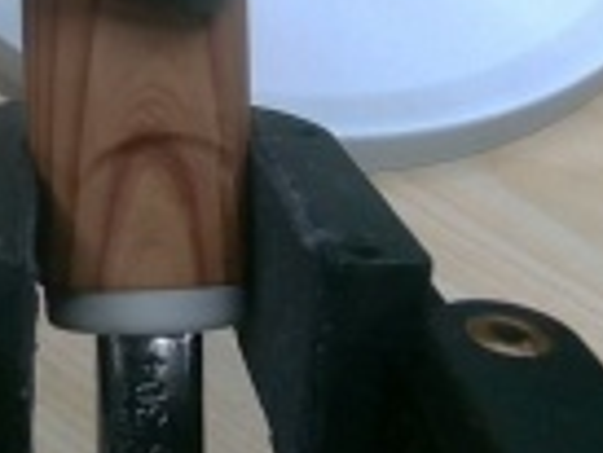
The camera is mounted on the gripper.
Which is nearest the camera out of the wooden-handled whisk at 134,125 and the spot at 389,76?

The wooden-handled whisk at 134,125

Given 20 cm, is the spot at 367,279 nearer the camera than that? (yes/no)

Yes

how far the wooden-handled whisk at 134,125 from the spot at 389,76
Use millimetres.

About 134 mm

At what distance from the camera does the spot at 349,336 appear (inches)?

About 3.1 in

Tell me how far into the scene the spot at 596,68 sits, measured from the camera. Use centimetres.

About 22.4 cm

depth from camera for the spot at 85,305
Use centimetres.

About 9.0 cm

